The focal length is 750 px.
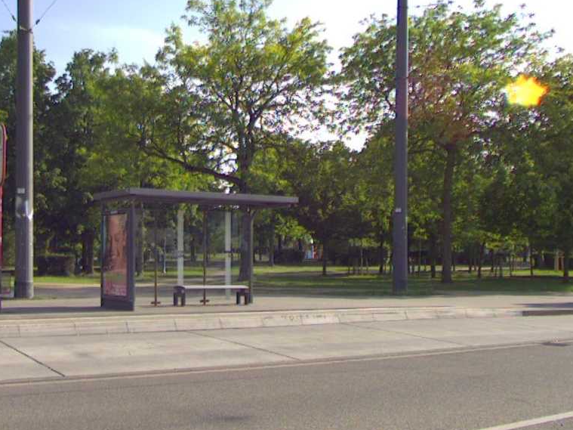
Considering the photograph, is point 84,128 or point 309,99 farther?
point 84,128

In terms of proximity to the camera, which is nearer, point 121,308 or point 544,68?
point 121,308

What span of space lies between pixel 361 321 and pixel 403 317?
1587 mm

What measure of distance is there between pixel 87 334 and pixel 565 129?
30654 millimetres

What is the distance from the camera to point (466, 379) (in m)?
9.61

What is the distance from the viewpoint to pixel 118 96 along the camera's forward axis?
106 ft

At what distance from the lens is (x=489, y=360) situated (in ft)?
37.2

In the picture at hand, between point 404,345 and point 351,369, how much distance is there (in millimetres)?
2764

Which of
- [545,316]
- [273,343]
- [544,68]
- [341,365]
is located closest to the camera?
[341,365]

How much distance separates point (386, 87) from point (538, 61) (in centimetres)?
571

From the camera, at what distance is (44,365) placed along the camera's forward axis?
9.10 metres

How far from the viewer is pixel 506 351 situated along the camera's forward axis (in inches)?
502

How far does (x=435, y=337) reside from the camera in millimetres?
14055

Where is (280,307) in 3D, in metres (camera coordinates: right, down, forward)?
(-0.16, 1.92, 16.47)

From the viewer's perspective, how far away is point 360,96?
3613 centimetres

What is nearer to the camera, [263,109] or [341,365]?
[341,365]

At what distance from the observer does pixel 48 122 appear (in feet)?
154

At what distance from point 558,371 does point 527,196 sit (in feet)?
102

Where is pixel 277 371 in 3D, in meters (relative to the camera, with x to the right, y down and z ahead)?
(-0.13, 1.92, 9.70)

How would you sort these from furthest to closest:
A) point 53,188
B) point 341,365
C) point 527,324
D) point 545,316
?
point 53,188 > point 545,316 > point 527,324 > point 341,365

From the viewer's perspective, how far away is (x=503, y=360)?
38.0ft

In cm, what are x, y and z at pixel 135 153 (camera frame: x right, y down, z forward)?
(-692, -276, 3410)

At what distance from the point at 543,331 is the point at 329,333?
4582 millimetres
